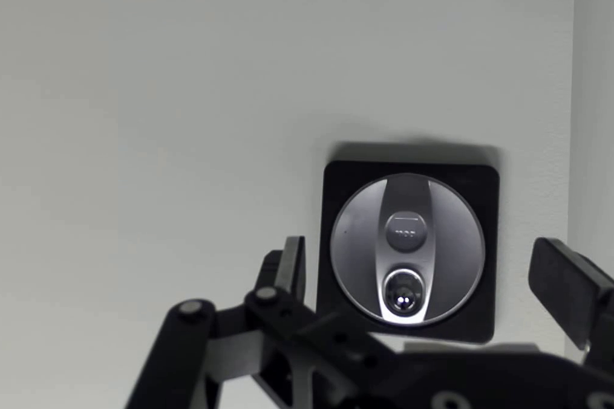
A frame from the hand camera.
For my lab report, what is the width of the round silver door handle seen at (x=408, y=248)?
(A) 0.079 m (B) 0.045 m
(A) 0.079 m
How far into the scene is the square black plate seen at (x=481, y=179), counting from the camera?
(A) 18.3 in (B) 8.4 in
(B) 8.4 in
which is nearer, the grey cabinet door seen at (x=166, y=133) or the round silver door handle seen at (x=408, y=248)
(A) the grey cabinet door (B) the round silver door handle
(B) the round silver door handle
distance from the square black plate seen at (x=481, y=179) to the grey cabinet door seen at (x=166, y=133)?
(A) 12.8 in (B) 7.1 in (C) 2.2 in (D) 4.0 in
(B) 7.1 in
